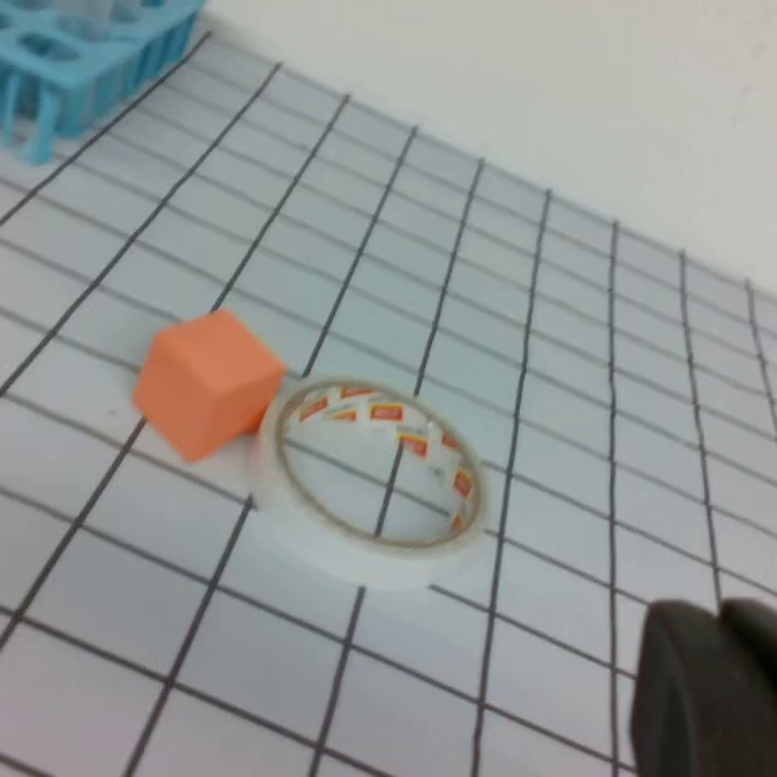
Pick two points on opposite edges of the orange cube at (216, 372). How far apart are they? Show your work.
Physical span ≈ 4.9 cm
Endpoints: (158, 431), (254, 335)
Span in the image = √((254 - 158)² + (431 - 335)²) = 136 px
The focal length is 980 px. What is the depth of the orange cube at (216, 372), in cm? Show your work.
Distance from the camera = focal length · physical span / span in the image = 980 · 4.9 / 136 = 35.3 cm
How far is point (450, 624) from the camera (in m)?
0.340
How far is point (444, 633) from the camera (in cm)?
33.5
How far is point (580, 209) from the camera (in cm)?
63.5
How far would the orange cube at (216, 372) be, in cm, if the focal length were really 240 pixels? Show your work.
Distance from the camera = focal length · physical span / span in the image = 240 · 4.9 / 136 = 8.6 cm
